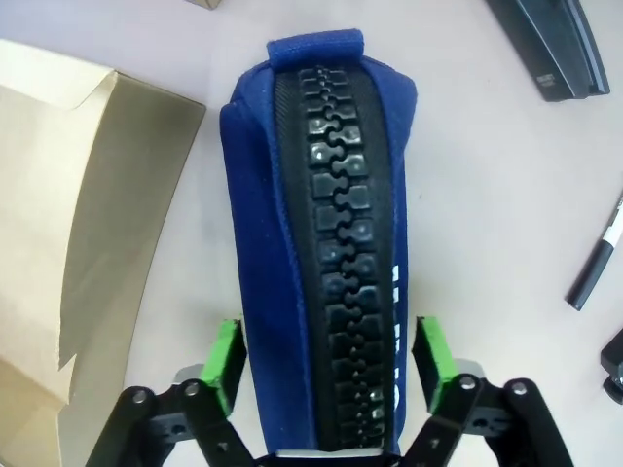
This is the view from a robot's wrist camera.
further back: the navy pouch located at (321,195) or the spot at pixel (538,337):
The spot at pixel (538,337).
estimated depth of the spot at pixel (220,252):
179 millimetres.
less depth (the spot at pixel (200,170) vs the spot at pixel (308,279)):
The spot at pixel (308,279).
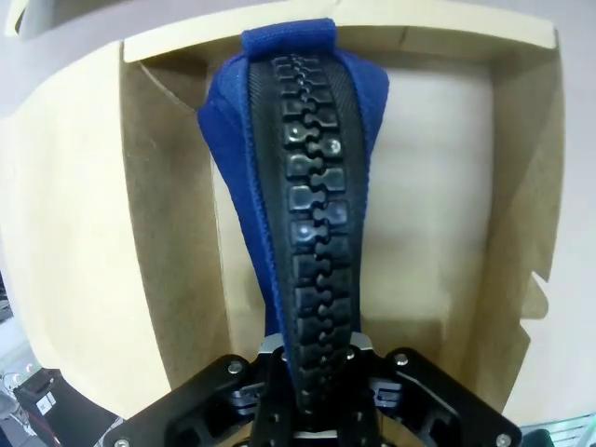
further back: the spot at pixel (448,162) or the box located at (84,232):
The spot at pixel (448,162).
estimated depth of the spot at pixel (388,332):
222 millimetres.
less depth (the spot at pixel (548,71) vs the spot at pixel (283,223)):
The spot at pixel (283,223).
